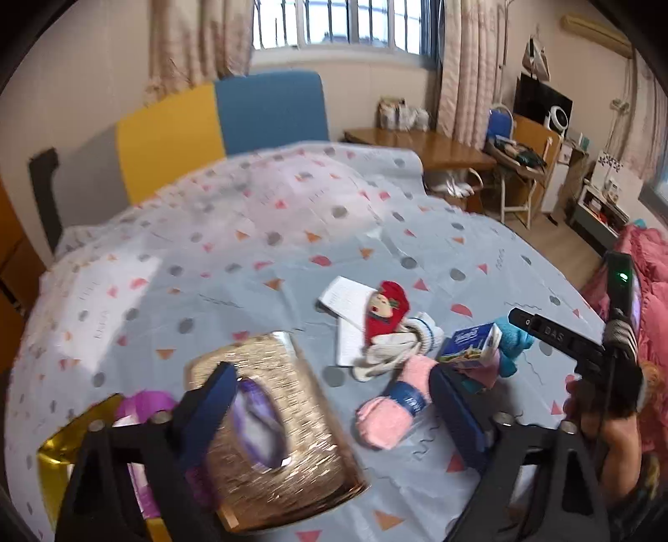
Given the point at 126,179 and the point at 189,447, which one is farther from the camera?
the point at 126,179

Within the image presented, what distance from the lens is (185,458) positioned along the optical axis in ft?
0.201

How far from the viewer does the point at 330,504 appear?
0.453 ft

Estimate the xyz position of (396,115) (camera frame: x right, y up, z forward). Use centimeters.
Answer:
(32.9, 89.0, 104.3)

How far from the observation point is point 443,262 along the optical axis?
44.9 cm

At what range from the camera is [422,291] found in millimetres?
404

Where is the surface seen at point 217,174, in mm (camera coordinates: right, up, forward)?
(-352, 360, 675)

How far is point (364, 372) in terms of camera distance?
0.308m

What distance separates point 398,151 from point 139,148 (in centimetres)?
87.1

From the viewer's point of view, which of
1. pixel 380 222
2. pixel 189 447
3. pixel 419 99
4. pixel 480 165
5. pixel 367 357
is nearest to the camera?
pixel 189 447

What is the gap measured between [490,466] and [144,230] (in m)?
0.782

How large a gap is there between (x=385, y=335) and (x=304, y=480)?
201 mm

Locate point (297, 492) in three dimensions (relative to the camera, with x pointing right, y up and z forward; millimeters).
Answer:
(-24, -144, 141)

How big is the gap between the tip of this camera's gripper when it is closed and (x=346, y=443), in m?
0.095

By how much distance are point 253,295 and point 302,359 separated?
0.666 ft

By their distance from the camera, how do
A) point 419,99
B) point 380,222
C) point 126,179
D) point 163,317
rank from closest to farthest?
point 163,317 < point 380,222 < point 126,179 < point 419,99

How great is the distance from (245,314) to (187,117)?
0.736 meters

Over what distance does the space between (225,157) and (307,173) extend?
36.2 cm

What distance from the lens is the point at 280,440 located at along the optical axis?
0.168 meters

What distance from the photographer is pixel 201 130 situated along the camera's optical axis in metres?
0.641

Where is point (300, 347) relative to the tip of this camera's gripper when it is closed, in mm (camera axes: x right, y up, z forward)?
(-41, -40, 207)

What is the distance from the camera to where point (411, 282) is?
16.43 inches

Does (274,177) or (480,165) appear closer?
(274,177)

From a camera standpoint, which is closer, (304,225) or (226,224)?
(304,225)

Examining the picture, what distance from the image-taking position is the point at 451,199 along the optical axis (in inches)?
35.59

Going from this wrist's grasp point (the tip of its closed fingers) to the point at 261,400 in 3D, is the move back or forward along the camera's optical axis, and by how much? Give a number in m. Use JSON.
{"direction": "forward", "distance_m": 0.060}

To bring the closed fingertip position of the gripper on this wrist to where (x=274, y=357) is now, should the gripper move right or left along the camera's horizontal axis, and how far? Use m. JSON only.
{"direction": "left", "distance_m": 0.051}
